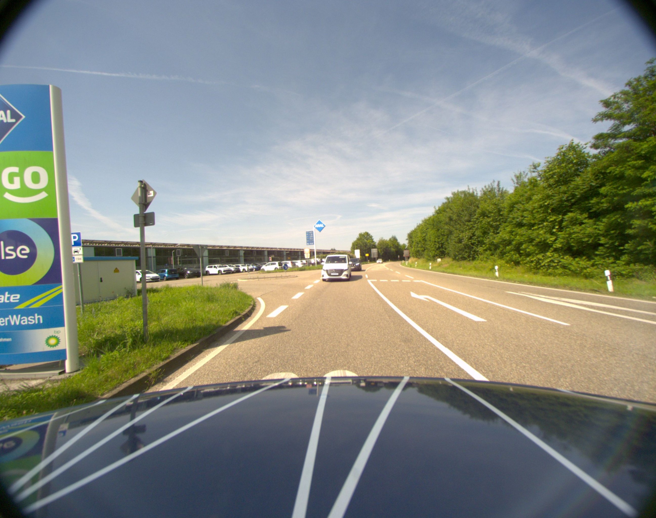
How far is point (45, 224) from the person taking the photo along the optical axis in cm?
296

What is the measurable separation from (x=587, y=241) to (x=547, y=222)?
340cm

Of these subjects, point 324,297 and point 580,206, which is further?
point 580,206

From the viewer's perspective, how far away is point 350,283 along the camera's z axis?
15141mm

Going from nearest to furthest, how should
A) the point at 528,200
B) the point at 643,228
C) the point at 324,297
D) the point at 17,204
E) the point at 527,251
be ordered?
the point at 17,204, the point at 324,297, the point at 643,228, the point at 527,251, the point at 528,200

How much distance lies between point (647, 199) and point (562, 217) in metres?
4.30

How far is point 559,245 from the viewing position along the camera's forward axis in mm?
15116

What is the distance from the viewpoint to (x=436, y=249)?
37982mm

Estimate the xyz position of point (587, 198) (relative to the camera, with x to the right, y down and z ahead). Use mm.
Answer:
(15453, -3783, 13807)

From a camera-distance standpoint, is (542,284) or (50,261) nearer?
(50,261)

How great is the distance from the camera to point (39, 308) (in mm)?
2962

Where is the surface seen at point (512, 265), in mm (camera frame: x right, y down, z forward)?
(16022, 375, 20169)

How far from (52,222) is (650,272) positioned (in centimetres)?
2037

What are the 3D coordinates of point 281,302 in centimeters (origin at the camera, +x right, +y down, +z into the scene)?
(-192, 164, 929)

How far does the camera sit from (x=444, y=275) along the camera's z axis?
21.7m

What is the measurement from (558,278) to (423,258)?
118 feet

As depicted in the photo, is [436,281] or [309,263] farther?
[309,263]

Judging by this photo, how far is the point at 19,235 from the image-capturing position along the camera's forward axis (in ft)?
9.60

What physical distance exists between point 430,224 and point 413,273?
20670 millimetres

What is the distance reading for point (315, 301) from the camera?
366 inches

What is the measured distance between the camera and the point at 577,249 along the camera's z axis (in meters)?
14.4

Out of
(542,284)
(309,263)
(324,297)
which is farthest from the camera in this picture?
(309,263)

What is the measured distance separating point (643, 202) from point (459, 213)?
18982 mm
